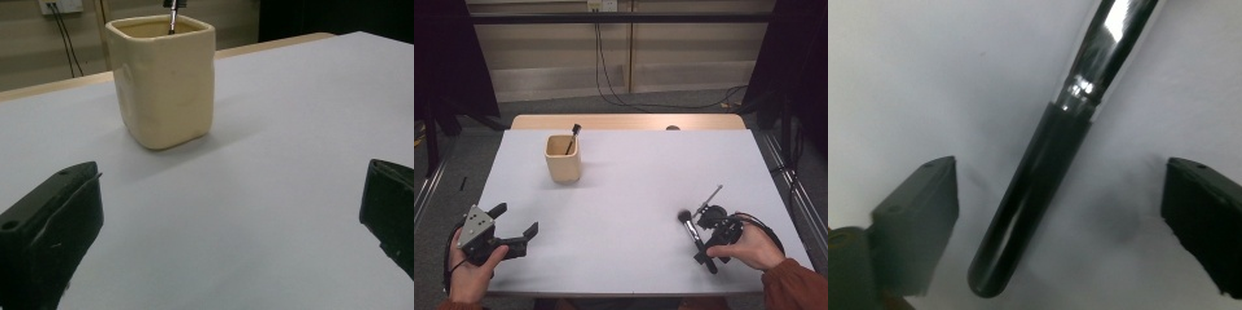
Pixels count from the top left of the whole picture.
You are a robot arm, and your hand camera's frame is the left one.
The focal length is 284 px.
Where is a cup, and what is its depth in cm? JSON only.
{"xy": [165, 82], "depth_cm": 23.8}
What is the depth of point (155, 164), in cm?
26.9
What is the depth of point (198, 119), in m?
0.283
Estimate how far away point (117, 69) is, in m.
0.258
